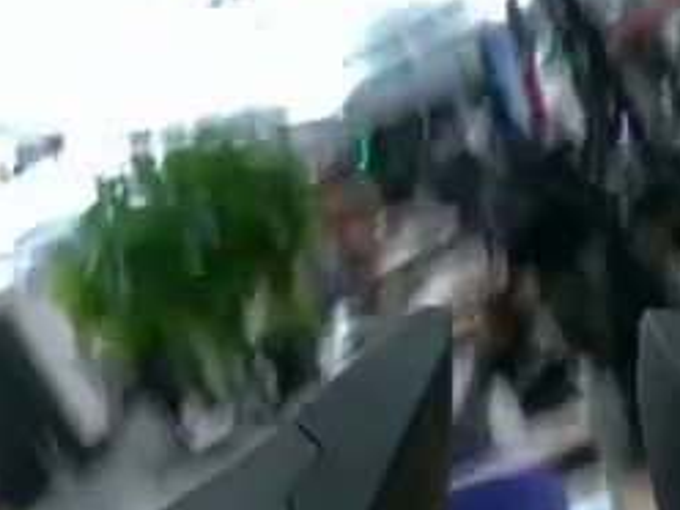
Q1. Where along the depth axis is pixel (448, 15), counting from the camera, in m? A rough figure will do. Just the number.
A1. 4.3

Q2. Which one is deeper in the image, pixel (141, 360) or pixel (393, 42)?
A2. pixel (393, 42)

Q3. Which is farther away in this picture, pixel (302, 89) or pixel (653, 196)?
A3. pixel (302, 89)

